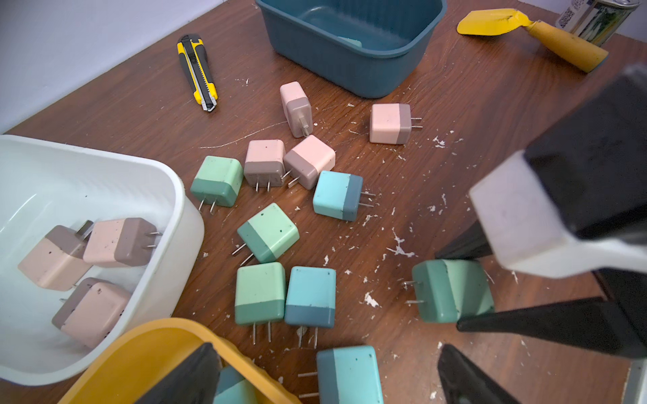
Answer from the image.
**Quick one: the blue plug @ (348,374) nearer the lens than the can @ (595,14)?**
Yes.

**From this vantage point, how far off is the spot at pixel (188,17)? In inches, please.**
It's roughly 16.5 in from the lens.

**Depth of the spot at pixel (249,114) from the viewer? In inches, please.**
About 12.3 in.

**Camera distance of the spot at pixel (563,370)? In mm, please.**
Roughly 188 mm from the viewpoint.

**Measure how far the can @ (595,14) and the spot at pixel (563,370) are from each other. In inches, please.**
Just about 16.8 in.

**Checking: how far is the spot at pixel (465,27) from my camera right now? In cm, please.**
36.9 cm, roughly.

